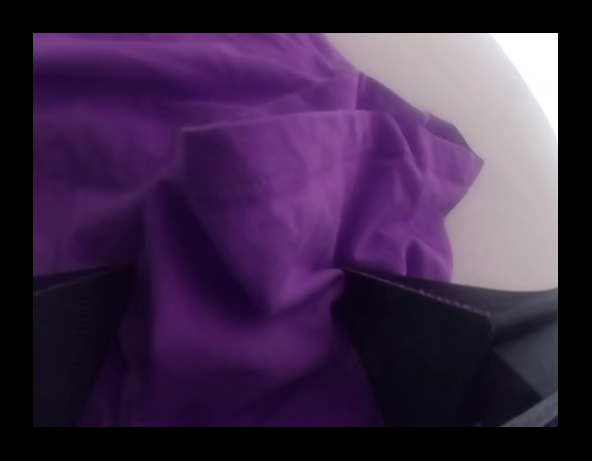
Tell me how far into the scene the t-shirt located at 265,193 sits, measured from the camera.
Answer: 8.2 centimeters
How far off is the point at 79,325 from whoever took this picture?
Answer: 6.4 centimeters
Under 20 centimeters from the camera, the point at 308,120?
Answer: yes
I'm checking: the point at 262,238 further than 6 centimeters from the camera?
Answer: yes
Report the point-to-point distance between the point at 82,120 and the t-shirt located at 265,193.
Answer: 7.0 centimeters
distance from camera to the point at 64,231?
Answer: 8.5 centimeters
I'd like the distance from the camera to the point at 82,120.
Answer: 8.8 centimeters
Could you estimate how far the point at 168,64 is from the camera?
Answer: 9.3 centimeters
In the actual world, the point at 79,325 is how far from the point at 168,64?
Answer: 8.9 centimeters
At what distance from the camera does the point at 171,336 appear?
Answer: 7.9 centimeters
